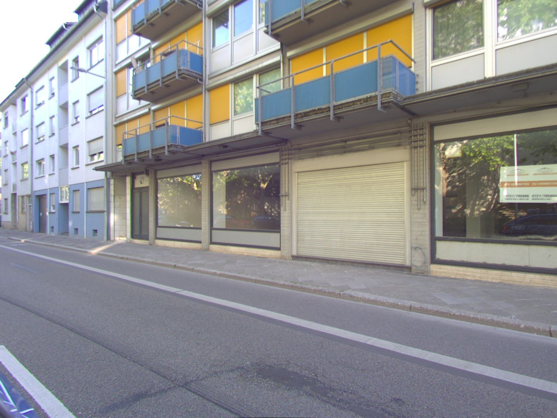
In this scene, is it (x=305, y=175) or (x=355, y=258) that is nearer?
(x=355, y=258)

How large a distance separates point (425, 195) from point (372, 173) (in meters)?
1.47

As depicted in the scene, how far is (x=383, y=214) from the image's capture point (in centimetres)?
864

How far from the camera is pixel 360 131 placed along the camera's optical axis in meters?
8.93

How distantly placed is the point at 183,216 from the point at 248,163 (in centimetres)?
651

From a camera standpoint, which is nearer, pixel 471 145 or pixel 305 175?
pixel 471 145

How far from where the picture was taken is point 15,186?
3293 centimetres

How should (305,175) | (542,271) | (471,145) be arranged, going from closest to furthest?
(542,271)
(471,145)
(305,175)

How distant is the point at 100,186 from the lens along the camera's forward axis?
19.4 metres

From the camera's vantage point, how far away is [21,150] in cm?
3109

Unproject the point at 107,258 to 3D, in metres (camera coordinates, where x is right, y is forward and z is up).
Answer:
(-6.63, 13.35, -1.86)

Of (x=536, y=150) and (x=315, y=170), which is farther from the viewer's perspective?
(x=536, y=150)

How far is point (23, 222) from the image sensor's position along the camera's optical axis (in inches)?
1199

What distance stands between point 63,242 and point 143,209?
678 centimetres

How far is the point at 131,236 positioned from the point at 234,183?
599 cm

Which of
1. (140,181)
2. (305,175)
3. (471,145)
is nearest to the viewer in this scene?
(471,145)

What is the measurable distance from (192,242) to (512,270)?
10.7m

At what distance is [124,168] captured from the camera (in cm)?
1649

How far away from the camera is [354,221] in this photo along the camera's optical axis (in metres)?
9.15

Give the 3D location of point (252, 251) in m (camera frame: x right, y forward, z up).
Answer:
(-0.87, 11.55, -1.38)

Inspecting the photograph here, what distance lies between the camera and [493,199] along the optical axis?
13.7 m

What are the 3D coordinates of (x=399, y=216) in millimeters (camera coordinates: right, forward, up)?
(2909, 8384, -181)

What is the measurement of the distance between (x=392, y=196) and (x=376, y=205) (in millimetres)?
456
